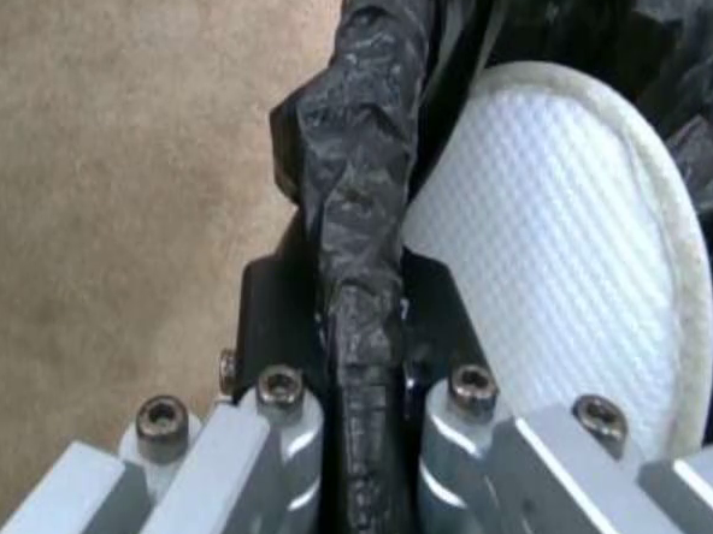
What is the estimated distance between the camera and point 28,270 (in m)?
0.447

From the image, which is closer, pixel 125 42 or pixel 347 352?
pixel 347 352

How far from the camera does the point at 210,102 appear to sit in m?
0.539

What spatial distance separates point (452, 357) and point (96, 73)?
0.504 metres

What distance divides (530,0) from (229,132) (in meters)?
0.382

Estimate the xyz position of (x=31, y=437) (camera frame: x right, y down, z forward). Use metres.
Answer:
(-0.241, 0.095, 0.411)

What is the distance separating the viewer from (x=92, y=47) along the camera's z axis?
523 mm

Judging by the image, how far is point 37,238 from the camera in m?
0.456

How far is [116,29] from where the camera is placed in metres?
0.536

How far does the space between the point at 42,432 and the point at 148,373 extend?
0.274 feet

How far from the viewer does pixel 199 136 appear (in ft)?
1.723

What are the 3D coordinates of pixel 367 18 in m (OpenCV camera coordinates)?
(0.002, -0.046, 0.144)

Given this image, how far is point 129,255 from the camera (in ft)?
1.553

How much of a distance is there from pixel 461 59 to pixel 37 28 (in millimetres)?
489

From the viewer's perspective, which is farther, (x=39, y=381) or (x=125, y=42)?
(x=125, y=42)

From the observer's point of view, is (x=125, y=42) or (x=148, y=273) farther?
(x=125, y=42)

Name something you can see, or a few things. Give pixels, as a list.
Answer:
- white slipper [573, 238]

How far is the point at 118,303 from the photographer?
45.9 centimetres
